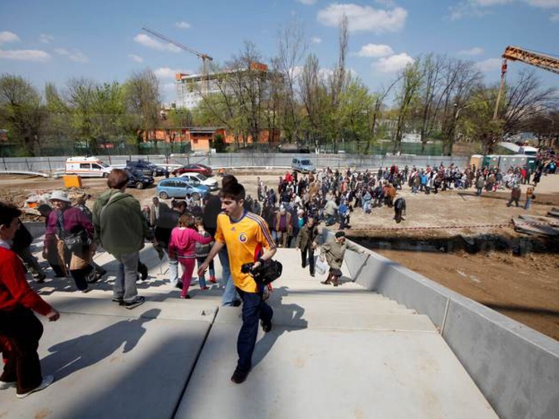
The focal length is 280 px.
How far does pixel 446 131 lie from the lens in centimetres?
4205

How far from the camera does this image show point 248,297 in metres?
2.59

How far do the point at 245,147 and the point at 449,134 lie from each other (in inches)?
1173

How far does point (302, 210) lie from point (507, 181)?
70.2 ft

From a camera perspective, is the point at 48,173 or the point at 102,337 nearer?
the point at 102,337

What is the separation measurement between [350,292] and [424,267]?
5.24 m

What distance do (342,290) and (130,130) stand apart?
46.4 meters

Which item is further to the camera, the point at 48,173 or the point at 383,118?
the point at 383,118

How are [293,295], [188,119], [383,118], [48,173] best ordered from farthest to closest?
[188,119], [383,118], [48,173], [293,295]

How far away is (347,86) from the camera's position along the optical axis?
139ft

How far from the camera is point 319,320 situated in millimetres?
3344

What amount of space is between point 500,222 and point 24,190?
105ft

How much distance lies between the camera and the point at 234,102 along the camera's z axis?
1704 inches

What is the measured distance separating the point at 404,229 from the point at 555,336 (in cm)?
793

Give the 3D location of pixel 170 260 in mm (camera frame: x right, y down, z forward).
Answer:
(-1920, 893, 4964)

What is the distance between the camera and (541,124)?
2218 inches

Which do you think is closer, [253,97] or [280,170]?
[280,170]

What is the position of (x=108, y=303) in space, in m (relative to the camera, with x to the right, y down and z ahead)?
(-2.15, 1.18, 3.55)

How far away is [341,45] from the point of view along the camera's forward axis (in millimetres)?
42174

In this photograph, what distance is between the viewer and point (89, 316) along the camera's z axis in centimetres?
323

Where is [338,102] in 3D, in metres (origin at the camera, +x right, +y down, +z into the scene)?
(9.05, -16.39, 43.05)

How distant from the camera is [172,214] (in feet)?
19.8

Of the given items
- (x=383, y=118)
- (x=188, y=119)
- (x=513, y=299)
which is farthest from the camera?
(x=188, y=119)
